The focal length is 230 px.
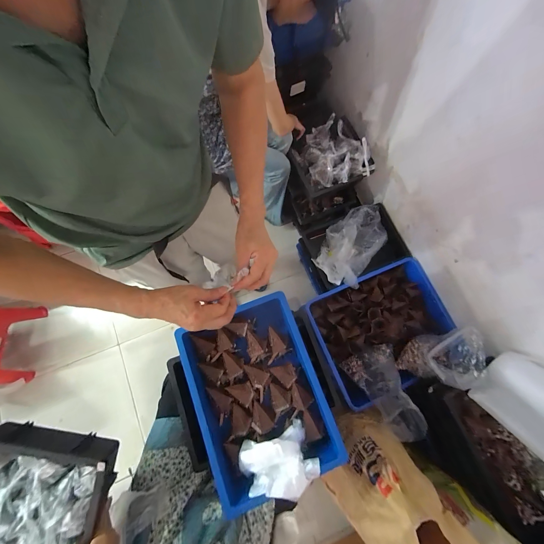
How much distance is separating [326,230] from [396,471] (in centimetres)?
91.0

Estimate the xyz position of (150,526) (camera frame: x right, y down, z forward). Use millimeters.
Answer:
(-293, 613, 564)

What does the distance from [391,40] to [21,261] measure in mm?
1163

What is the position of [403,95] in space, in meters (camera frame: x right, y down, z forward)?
(0.472, -0.630, 0.840)

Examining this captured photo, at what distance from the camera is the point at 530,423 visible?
0.70 meters

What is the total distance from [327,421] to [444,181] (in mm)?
934

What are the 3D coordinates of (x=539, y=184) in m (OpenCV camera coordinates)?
(0.727, -0.239, 0.639)

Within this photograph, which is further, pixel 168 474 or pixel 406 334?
pixel 406 334

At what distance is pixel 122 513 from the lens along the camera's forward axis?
0.60 m

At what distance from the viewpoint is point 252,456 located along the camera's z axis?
1.922ft

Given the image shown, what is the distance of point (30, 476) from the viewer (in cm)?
49.5

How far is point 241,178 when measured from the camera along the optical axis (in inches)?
16.39

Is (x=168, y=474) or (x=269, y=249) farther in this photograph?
(x=168, y=474)

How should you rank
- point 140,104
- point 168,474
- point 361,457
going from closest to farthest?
point 140,104 < point 168,474 < point 361,457

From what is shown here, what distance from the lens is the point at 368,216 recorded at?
3.604 feet

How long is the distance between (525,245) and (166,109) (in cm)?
101.5

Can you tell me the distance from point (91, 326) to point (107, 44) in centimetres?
143.7

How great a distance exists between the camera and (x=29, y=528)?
1.600 ft

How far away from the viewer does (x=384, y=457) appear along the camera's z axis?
0.69 metres

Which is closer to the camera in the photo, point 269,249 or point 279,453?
point 269,249

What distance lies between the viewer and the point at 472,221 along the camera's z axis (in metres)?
0.84

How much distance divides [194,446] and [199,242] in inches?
21.80

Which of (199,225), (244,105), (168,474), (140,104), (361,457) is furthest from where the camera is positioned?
(361,457)
